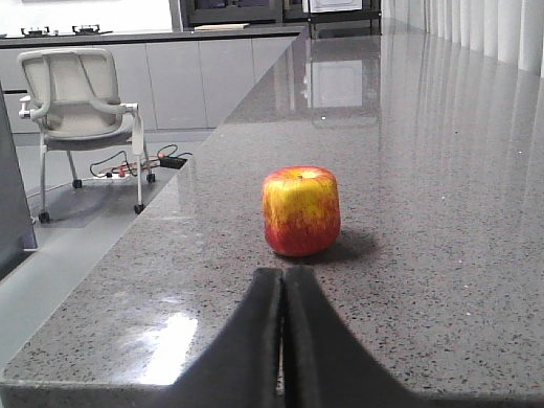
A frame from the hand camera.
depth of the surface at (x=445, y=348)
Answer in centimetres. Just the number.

30.7

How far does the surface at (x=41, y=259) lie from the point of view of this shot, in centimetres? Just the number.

233.7

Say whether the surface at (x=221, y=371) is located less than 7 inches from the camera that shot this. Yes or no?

yes

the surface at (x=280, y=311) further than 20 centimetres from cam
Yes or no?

no

